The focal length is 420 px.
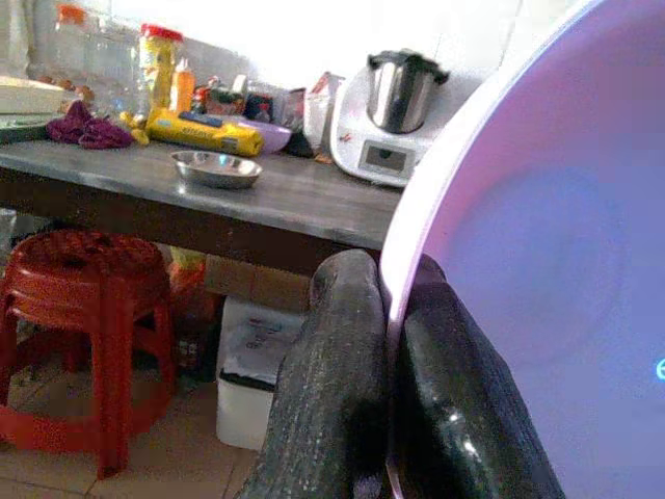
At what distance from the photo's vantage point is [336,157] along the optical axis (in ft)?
3.130

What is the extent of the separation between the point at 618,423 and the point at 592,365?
0.071ft

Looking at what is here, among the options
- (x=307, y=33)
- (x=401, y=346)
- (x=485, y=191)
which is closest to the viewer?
(x=401, y=346)

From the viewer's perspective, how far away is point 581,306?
0.441 feet

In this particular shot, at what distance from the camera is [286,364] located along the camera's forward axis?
0.211 ft

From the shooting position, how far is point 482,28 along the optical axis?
1096 mm

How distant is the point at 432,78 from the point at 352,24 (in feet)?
1.046

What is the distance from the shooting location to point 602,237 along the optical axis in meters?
0.128

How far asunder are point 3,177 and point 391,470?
742 millimetres

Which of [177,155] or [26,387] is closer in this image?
[177,155]

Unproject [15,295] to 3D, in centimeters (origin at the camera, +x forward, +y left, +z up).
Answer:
(84.6, 64.1, -10.7)

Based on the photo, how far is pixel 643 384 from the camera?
138mm

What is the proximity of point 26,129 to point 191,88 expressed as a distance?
1.383ft

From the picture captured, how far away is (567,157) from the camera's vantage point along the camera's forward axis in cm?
11.5

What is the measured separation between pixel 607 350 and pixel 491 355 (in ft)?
0.339

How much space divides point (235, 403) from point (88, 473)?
1.111 ft

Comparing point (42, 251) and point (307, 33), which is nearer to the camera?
point (42, 251)

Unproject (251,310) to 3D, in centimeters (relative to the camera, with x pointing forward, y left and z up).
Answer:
(116.3, 21.9, -18.7)

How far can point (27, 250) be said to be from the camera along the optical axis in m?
0.872

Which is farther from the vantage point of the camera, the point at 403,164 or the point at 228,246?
the point at 403,164

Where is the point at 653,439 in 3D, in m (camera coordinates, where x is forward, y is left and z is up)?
(0.137, -0.107, -0.065)

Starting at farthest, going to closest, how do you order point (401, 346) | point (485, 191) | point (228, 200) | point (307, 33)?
point (307, 33), point (228, 200), point (485, 191), point (401, 346)

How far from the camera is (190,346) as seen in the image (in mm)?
1240
